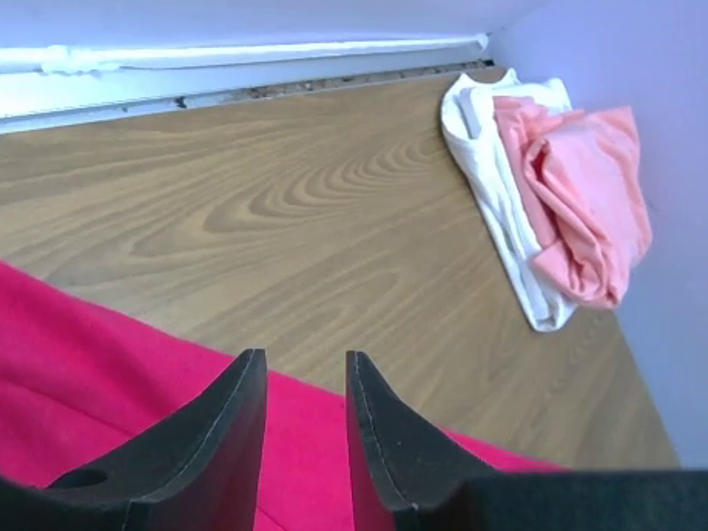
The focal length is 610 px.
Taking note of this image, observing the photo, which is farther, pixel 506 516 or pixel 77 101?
pixel 77 101

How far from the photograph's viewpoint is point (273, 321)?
32.5cm

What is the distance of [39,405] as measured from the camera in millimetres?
220

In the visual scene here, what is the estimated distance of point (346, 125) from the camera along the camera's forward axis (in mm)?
429

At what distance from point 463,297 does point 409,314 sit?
0.08m

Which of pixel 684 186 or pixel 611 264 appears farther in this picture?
pixel 684 186

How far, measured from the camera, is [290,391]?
31.6cm

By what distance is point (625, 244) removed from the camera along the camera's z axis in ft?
1.92

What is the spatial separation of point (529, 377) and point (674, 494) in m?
0.51

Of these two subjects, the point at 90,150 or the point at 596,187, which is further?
the point at 596,187

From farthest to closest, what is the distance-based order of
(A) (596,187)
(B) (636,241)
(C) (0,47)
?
(B) (636,241)
(A) (596,187)
(C) (0,47)

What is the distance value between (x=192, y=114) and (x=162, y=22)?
0.05 meters

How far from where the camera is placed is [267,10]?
358mm

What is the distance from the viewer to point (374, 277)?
0.40 metres

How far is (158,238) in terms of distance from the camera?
0.29 metres

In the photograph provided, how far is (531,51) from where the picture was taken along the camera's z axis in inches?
28.28

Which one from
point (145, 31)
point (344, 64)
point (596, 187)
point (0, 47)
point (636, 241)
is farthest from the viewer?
point (636, 241)

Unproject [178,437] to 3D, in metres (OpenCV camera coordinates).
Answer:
(-0.026, 0.025, 0.087)

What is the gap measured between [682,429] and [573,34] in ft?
1.60

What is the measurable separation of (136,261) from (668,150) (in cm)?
60.5

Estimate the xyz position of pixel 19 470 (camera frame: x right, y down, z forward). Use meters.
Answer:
(-0.121, 0.074, 0.209)

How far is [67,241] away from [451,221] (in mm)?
317

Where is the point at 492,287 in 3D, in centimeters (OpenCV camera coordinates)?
(11.6, 1.9, 51.4)
